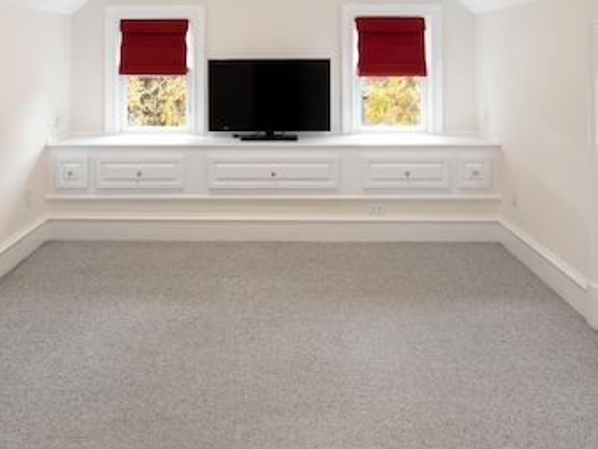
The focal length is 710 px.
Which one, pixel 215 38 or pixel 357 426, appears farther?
pixel 215 38

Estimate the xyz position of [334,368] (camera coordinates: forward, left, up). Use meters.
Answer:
(3.15, -0.15, -0.62)

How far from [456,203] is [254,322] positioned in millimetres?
2252

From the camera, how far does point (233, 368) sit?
3138 millimetres

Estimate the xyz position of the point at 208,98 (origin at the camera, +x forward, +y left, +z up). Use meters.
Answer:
(5.49, 0.71, 0.99)

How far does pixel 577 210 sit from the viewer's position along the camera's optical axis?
386 cm

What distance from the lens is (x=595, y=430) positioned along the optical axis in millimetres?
2618

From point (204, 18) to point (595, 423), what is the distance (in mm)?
4114

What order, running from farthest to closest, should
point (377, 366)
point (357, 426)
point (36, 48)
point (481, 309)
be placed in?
point (36, 48), point (481, 309), point (377, 366), point (357, 426)

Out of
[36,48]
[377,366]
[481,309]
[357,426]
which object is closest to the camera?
[357,426]

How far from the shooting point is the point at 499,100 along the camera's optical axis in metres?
5.12

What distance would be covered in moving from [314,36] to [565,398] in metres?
3.57

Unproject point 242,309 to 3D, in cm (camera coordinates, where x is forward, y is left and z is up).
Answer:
(390, 31, -46)

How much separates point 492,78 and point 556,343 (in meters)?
2.44

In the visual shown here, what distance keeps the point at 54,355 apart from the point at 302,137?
2897 millimetres

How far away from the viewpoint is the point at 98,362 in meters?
3.18

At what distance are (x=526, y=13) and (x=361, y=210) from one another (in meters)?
1.81

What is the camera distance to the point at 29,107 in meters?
4.80

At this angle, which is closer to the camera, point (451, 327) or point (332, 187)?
point (451, 327)

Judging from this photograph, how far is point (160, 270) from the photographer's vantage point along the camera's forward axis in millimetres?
4627

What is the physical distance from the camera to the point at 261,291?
420 centimetres

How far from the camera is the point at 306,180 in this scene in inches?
208

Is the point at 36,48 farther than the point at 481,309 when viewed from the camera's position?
Yes
